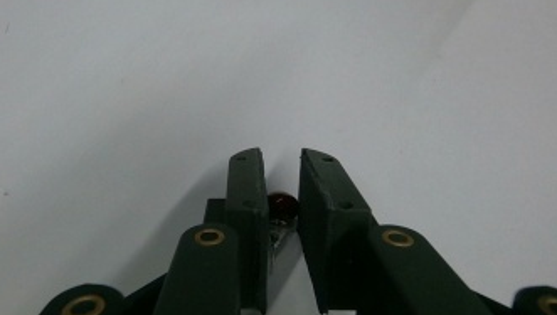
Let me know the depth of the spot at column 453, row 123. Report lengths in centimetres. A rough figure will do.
14 centimeters
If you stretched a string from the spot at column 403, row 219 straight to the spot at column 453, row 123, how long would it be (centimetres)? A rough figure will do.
5 centimeters
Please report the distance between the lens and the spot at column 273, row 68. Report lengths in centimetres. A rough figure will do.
14 centimeters
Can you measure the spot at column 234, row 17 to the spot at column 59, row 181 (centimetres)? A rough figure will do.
9 centimeters
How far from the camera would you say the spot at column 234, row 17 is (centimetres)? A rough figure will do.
15 centimeters
